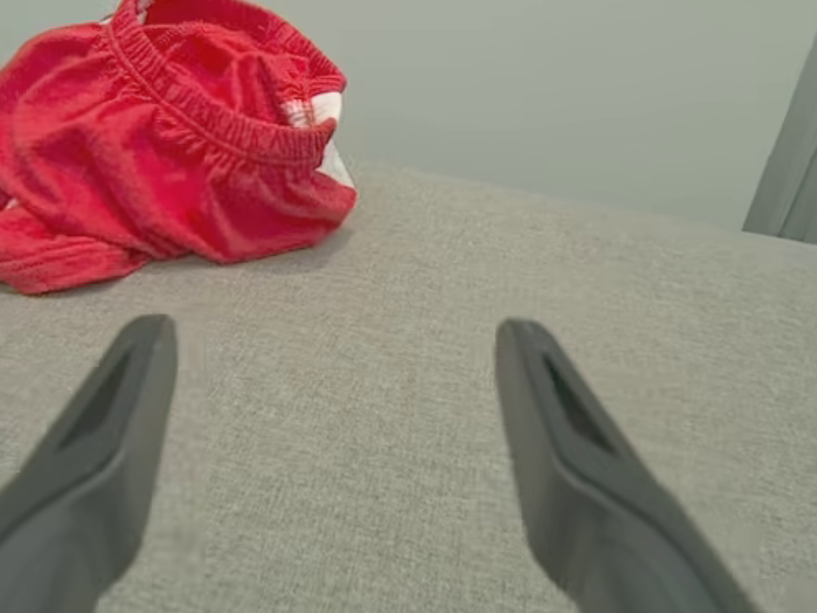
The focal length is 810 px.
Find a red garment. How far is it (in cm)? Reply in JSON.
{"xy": [152, 123], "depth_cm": 36.8}
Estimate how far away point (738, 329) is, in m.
0.361
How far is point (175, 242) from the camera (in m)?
0.368
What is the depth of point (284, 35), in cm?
42.9
